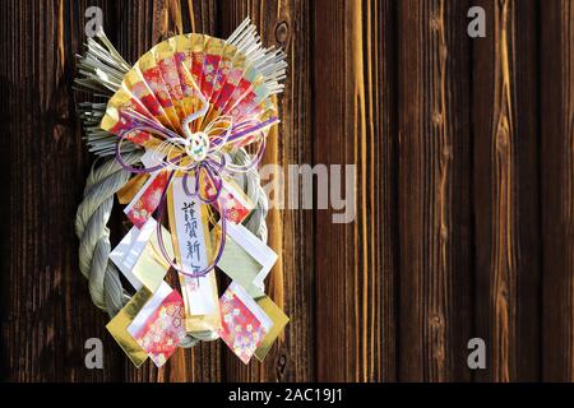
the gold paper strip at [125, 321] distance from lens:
1.3 m
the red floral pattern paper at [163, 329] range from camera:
1.4 m
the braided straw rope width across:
0.2 m
